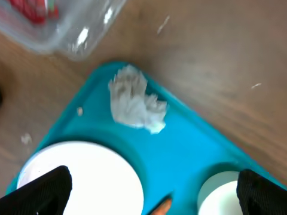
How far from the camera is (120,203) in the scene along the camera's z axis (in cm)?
31.4

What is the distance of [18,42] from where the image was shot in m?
0.269

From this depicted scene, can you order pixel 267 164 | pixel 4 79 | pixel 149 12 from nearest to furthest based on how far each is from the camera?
pixel 149 12, pixel 4 79, pixel 267 164

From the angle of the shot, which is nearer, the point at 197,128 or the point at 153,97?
the point at 153,97

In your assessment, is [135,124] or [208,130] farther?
[208,130]

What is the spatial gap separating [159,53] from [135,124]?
10.4 cm

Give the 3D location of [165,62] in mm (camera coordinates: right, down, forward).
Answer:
(31, -63, 272)

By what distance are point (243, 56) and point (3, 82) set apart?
33.8 centimetres

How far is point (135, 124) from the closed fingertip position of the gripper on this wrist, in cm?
17.0

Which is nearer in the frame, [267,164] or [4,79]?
[4,79]

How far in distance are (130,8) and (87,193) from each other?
284mm

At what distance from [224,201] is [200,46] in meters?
0.217

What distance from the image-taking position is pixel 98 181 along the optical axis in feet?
1.006

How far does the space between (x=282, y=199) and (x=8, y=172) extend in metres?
0.363

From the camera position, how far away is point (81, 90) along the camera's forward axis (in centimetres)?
27.2

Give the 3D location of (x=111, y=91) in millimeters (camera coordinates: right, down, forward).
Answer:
(-42, -21, 256)

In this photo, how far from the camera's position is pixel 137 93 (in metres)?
0.249

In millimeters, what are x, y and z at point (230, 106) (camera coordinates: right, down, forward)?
(132, -2, 284)

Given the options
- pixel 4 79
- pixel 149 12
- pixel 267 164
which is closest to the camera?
pixel 149 12

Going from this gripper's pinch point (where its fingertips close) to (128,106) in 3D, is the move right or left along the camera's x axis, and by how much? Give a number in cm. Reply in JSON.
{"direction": "left", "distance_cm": 2.4}

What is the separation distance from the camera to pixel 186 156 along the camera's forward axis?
30.0 cm

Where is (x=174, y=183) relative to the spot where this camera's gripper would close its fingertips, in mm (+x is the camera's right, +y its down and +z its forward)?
(45, 88, 216)

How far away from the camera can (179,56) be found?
10.63 inches

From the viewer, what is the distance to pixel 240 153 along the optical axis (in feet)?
0.950

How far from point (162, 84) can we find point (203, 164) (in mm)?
143

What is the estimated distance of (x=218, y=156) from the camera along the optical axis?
11.79 inches

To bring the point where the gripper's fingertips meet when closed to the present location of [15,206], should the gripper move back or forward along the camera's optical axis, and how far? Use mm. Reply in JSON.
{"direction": "back", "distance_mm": 33}
